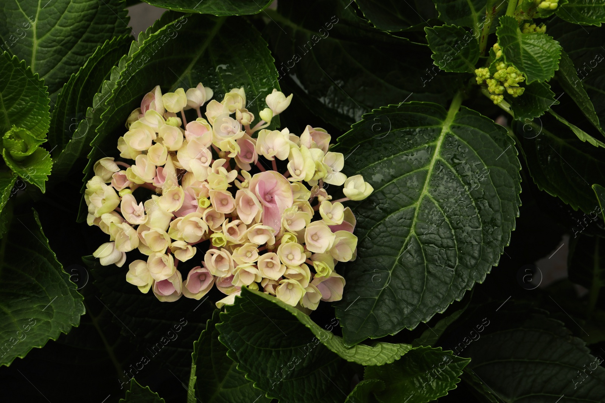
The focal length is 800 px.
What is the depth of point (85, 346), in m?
0.478
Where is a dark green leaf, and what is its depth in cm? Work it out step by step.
Position in the image: (424, 212)
Endpoints: (380, 336), (458, 104)
Size in pixels = √((458 - 380)² + (336 - 104)²) = 245 px
True size ≈ 12.7 cm
Distance = focal length × true size / size in pixels = 800 × 12.7 / 245 = 41.5 cm
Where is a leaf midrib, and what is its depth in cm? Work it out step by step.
Position in the image: (423, 194)
Endpoints: (357, 330), (457, 96)
Size in pixels = √((457 - 357)² + (330 - 96)²) = 254 px
True size ≈ 14.0 cm
Distance = focal length × true size / size in pixels = 800 × 14.0 / 254 = 44.1 cm
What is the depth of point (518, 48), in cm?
40.7
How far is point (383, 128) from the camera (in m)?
0.434
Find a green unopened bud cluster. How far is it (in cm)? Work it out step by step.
Position in the image: (501, 79)
Endpoints: (483, 67), (520, 94)
Size in pixels = √((520 - 483)² + (94 - 67)²) = 46 px
True size ≈ 2.4 cm
Distance = focal length × true size / size in pixels = 800 × 2.4 / 46 = 41.7 cm
